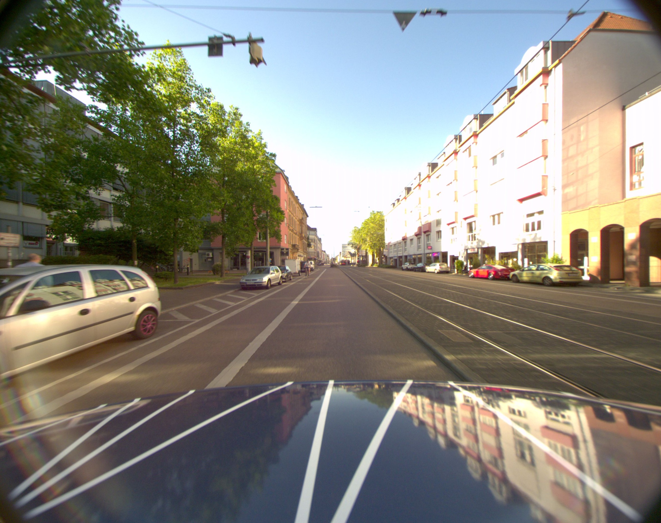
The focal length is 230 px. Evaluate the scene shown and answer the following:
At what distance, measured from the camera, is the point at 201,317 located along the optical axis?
296 inches

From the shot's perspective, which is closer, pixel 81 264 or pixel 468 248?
pixel 81 264

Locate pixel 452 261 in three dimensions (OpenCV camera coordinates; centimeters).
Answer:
(1893, -44, 3632)

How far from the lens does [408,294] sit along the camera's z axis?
969 cm

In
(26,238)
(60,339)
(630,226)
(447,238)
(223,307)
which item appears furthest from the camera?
(447,238)

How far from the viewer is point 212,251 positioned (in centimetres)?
3755

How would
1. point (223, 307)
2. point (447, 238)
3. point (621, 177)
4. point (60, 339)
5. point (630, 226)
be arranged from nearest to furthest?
point (60, 339) < point (223, 307) < point (630, 226) < point (621, 177) < point (447, 238)

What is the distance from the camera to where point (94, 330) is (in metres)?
3.91

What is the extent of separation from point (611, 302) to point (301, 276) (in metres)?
23.8

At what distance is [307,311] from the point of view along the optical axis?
797 cm

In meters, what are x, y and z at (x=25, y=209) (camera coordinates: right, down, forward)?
(-23.67, -4.23, 17.92)

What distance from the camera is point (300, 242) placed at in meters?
59.0

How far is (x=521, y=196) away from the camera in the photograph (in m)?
19.8

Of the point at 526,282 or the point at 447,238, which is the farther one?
the point at 447,238

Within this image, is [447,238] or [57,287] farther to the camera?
[447,238]

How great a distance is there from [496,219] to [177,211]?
2913cm

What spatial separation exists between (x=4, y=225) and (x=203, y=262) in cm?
2083

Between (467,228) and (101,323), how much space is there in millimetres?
32316

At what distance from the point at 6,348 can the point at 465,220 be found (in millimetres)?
33642

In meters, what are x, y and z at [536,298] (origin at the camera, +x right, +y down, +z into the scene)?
(7.52, 1.25, 8.53)

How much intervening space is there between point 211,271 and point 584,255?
37850mm

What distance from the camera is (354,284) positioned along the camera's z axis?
47.8 ft

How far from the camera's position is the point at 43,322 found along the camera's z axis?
3253mm
